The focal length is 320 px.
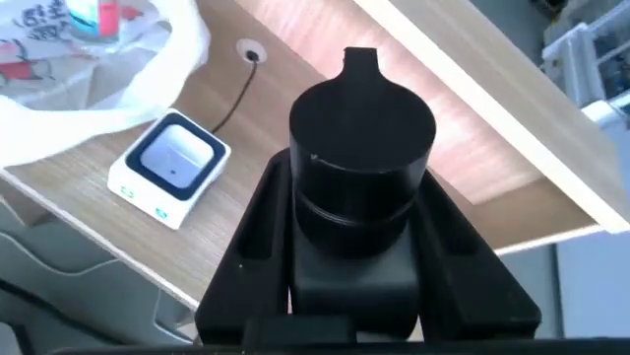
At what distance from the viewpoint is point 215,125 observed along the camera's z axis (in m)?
0.48

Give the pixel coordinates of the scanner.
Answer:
(169, 169)

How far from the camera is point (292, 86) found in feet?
1.91

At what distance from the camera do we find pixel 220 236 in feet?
1.37

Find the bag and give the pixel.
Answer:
(89, 80)
